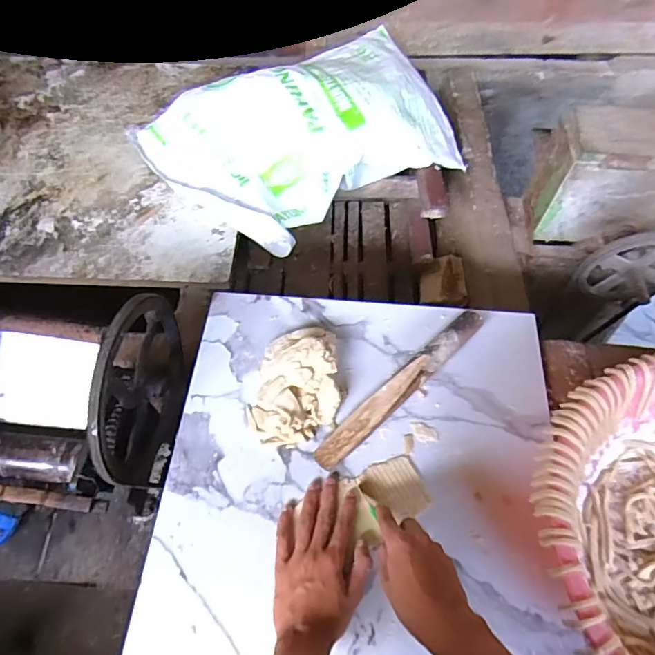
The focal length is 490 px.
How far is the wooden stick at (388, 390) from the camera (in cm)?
66.1
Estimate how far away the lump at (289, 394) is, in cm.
65.9
